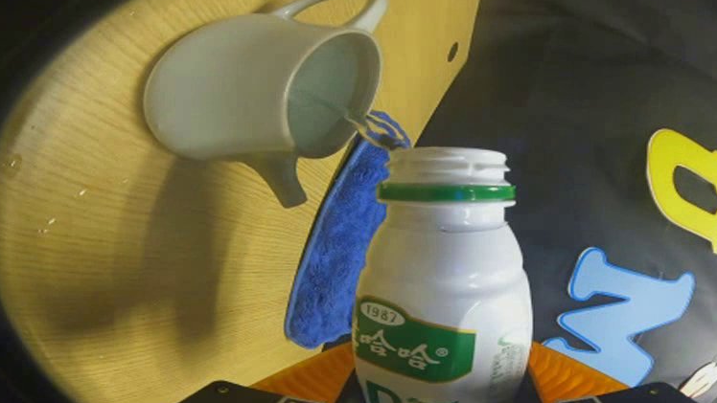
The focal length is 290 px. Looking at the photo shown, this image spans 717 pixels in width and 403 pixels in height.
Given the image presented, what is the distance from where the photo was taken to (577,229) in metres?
0.422

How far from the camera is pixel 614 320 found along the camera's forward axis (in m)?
0.353

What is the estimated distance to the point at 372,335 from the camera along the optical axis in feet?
0.267

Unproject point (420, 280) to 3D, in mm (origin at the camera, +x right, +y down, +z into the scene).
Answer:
(17, 25, 76)

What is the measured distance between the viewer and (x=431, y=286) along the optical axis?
0.245ft

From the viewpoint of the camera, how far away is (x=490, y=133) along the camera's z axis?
51.8 cm

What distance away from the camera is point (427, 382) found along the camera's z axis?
71mm

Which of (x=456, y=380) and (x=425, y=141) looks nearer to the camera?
(x=456, y=380)

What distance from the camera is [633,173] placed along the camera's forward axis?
1.308 ft

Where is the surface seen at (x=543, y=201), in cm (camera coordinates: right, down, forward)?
(33.3, -1.1, 45.2)

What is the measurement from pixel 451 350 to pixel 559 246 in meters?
0.487

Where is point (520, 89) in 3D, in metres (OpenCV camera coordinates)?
(0.338, -0.308, 0.528)

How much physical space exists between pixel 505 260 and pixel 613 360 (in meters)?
0.657

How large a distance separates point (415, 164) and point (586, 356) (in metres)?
0.638

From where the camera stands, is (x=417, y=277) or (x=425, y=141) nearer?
(x=417, y=277)

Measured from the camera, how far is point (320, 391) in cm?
8.3

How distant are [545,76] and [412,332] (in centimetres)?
69.0

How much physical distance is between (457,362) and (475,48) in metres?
0.700

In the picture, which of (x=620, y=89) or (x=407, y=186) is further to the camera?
(x=620, y=89)

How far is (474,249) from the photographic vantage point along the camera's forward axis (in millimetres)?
76

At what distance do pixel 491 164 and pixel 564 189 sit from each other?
502mm
